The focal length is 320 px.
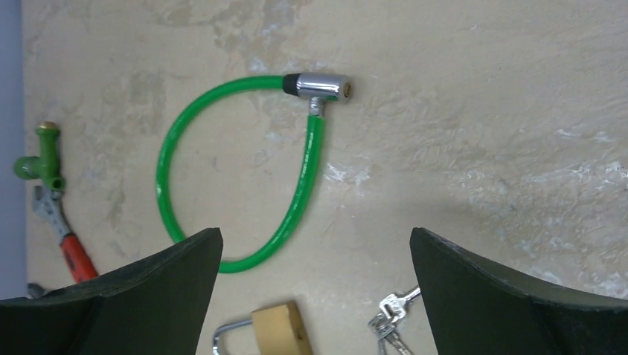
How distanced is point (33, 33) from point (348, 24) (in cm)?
59.6

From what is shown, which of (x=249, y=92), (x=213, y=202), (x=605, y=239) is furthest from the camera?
(x=213, y=202)

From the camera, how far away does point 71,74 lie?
0.494 meters

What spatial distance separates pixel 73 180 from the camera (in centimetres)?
49.3

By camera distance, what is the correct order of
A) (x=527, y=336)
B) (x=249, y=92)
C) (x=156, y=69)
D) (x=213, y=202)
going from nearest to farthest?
(x=527, y=336) < (x=249, y=92) < (x=213, y=202) < (x=156, y=69)

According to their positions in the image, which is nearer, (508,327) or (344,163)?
(508,327)

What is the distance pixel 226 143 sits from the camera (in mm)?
332

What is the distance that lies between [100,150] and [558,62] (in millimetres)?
520

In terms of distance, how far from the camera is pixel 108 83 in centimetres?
44.2

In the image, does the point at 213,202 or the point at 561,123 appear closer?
the point at 561,123

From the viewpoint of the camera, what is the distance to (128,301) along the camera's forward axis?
73mm

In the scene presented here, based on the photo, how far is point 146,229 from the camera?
401 mm

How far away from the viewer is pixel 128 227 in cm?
42.0

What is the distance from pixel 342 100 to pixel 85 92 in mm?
419

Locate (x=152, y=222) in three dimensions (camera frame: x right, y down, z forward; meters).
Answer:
(-0.197, 0.055, 0.395)

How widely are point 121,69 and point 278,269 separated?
341 mm

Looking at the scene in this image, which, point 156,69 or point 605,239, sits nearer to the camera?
point 605,239

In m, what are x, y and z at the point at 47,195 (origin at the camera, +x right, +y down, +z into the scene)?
(-0.417, 0.029, 0.506)

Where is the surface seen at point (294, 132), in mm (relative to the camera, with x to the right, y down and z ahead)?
(-17, -40, 291)

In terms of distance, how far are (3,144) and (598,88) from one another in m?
0.854

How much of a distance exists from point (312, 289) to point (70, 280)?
440mm

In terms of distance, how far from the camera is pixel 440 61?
0.751ft

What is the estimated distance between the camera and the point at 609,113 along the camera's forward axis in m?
0.182
